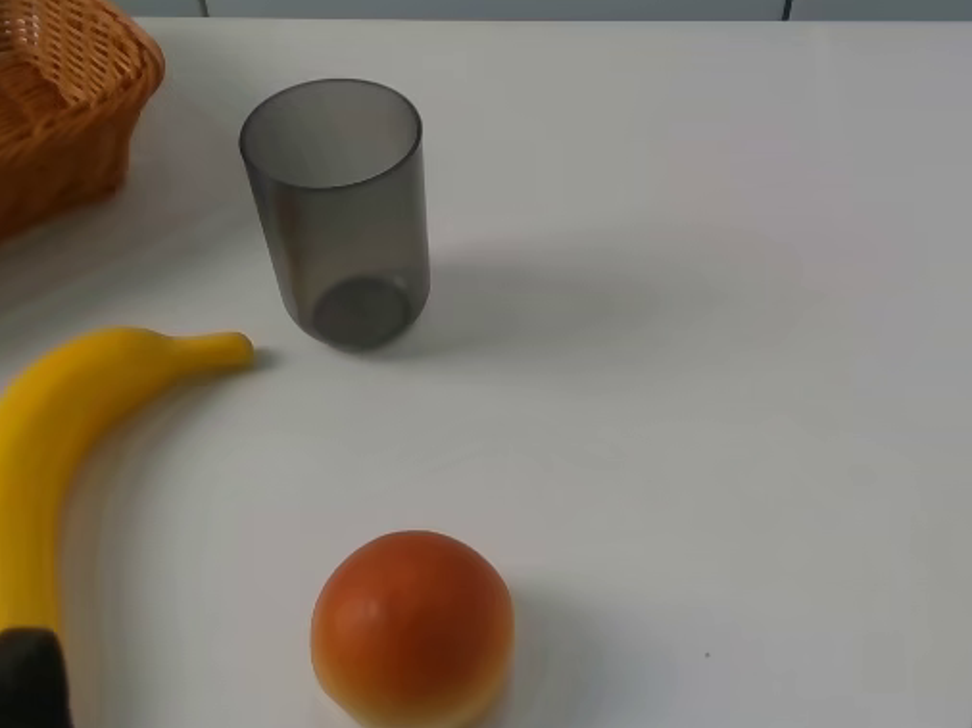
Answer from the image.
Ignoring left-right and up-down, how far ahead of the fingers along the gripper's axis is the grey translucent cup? ~12.9in
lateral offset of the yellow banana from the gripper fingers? 6.3in to the left
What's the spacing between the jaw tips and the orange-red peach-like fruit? ~9.2in
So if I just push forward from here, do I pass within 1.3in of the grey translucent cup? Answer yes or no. No
